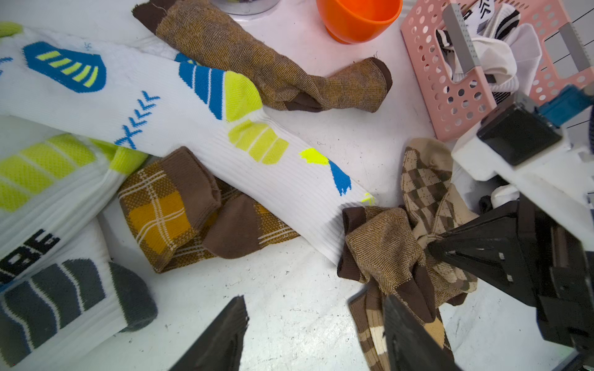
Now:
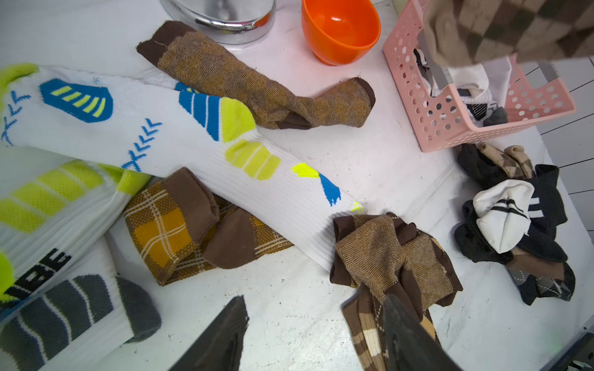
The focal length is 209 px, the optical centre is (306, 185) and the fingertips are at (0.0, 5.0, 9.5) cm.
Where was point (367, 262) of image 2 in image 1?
[379, 257]
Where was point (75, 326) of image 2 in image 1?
[64, 313]
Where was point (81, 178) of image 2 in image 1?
[70, 153]
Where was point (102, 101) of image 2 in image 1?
[94, 70]
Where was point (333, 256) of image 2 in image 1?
[341, 249]
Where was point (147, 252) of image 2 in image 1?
[142, 237]
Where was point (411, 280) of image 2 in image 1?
[425, 277]
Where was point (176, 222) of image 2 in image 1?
[174, 206]
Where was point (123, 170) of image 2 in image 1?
[116, 146]
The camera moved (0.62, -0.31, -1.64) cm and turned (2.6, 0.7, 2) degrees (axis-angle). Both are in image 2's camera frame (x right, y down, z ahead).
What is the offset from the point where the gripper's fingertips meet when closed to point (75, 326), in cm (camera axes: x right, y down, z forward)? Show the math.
Same point in image 1: (64, 313)
Lens distortion: small
With the camera's turn undone = (64, 313) rotated by (-2.6, -0.7, -2) degrees = (55, 337)
Shift in x = 55 - 75 = -20 px
Pixels from centre = 55 - 306 = -251 px
Depth = (focal length · move right - pixels from centre · move ahead) / shift = (209 · 0.62 - (-251) · (-1.64)) / (-20) = (129.58 - 411.64) / (-20) = -282.06 / (-20) = 14.1 cm
Right of the camera ≈ -15.7 cm
Down from the camera ≈ 8.8 cm
Offset = (right, down, depth) - fingertips = (-15.7, 8.8, 14.1) - (0.0, 5.0, 9.5) = (-15.7, 3.8, 4.6) cm
Would closing now pinch that exact spot? no
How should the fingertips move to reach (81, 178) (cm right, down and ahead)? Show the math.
Same point in image 1: (70, 153)
Lens distortion: small
With the camera's turn undone = (70, 153) rotated by (-2.6, -0.7, -2) degrees = (65, 171)
Shift in x = 65 - 81 = -16 px
Pixels from centre = 65 - 306 = -241 px
Depth = (focal length · move right - pixels from centre · move ahead) / shift = (209 · 0.62 - (-241) · (-1.64)) / (-16) = (129.58 - 395.24) / (-16) = -265.66 / (-16) = 16.6 cm
Right of the camera = (x - centre x) · depth / focal length = (81 - 306) · 16.6 / 209 = -17.9 cm
Down from the camera = (y - centre y) · depth / focal length = (178 - 185) · 16.6 / 209 = -0.6 cm
Offset = (right, down, depth) - fingertips = (-17.9, -0.6, 16.6) - (0.0, 5.0, 9.5) = (-17.9, -5.6, 7.1) cm
Would closing now pinch that exact spot? no
